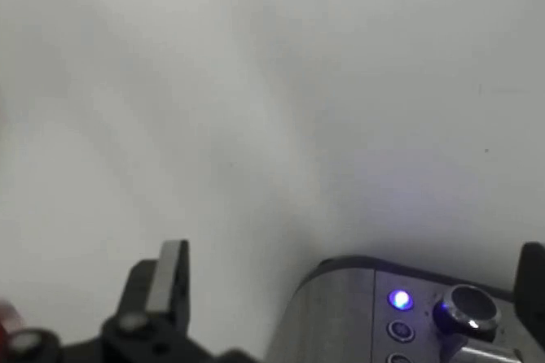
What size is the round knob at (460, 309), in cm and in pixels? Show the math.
True span ≈ 2.4 cm
Endpoints: (436, 306), (499, 316)
Apparent span = sqrt((499 - 436)^2 + (316 - 306)^2) = 64 px
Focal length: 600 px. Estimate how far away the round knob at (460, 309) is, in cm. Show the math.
Depth = focal length * true span / apparent span = 600 * 2.4 / 64 = 22.5 cm
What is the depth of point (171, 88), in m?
0.290
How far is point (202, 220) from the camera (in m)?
0.324
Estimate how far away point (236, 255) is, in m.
0.330
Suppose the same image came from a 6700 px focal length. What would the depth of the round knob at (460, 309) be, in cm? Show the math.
Depth = focal length * true span / apparent span = 6700 * 2.4 / 64 = 251.2 cm
